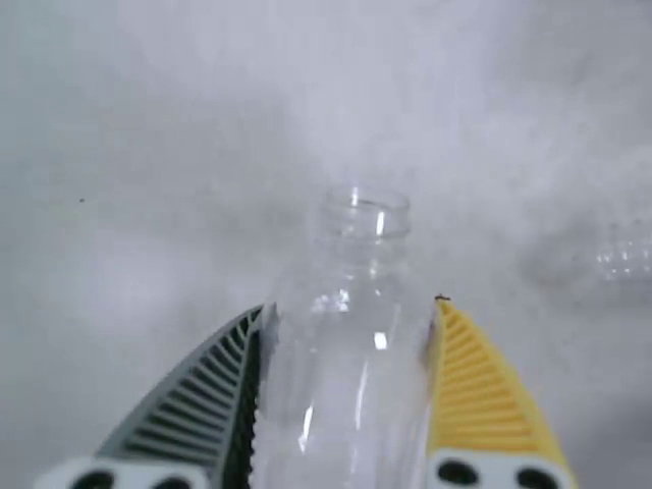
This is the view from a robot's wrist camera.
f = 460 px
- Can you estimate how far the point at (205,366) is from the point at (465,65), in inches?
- 4.0 inches
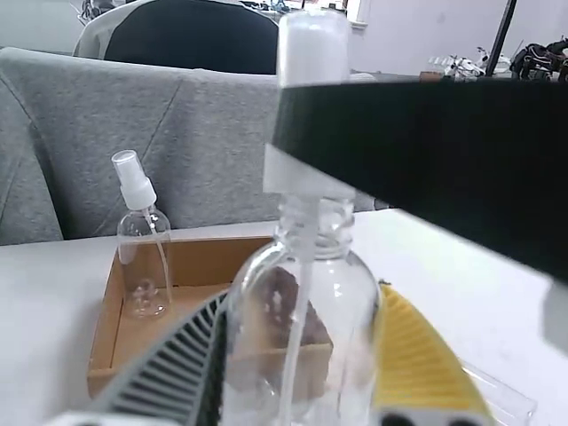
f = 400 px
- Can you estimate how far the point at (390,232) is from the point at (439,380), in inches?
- 18.1 inches
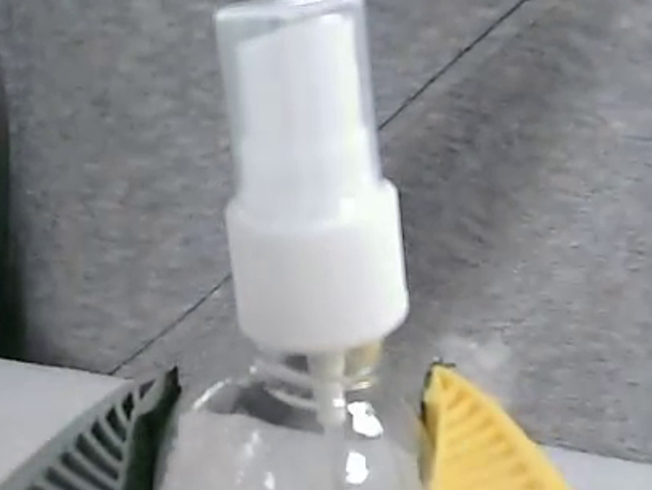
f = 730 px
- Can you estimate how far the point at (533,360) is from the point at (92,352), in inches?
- 6.2 inches
